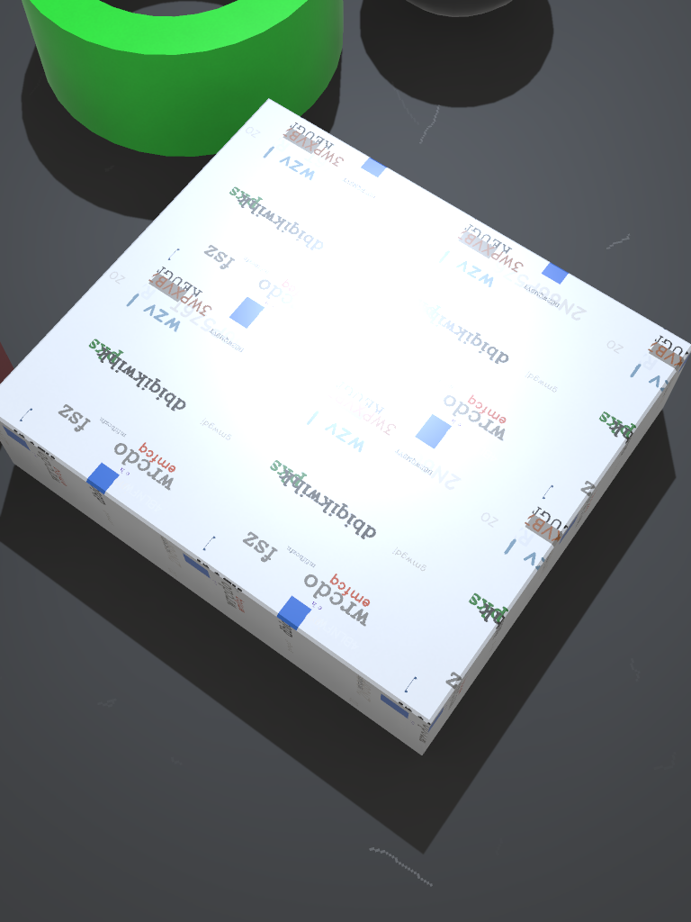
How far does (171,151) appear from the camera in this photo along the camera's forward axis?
1.364ft

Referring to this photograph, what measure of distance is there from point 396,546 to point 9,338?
0.489 ft

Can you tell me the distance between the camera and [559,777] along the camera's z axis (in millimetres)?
334

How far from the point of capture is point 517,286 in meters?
0.35

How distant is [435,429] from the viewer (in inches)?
13.11

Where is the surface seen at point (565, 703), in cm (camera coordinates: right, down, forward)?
(6.0, 6.6, 34.2)

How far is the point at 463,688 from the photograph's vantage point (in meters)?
0.33

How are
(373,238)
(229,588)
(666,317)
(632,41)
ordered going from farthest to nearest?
1. (632,41)
2. (666,317)
3. (373,238)
4. (229,588)

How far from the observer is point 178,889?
323mm

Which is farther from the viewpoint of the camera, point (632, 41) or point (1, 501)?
point (632, 41)

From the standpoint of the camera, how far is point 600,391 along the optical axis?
337mm

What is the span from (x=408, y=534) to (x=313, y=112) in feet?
0.57

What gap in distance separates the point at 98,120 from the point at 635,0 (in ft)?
0.64

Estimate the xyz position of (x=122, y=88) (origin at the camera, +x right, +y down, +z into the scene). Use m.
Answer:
(-0.069, -0.116, 0.391)

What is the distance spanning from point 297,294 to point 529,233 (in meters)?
0.10

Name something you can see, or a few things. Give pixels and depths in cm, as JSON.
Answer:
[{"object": "box", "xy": [340, 414], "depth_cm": 33.5}]

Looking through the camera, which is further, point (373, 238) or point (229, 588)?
point (373, 238)

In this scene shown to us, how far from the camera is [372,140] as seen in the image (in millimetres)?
420
